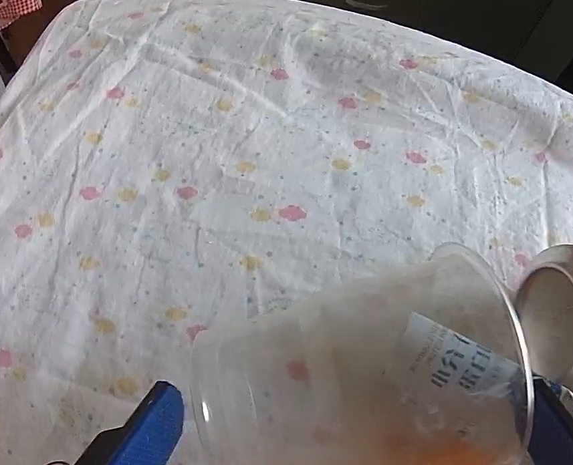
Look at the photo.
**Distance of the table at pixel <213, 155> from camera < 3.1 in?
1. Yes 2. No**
2

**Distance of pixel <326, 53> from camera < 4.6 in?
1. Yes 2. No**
2

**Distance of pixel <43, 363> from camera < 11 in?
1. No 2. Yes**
2

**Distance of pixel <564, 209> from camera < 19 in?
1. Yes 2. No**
1

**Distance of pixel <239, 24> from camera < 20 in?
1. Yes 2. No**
1

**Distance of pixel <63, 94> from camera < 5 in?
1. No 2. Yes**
1

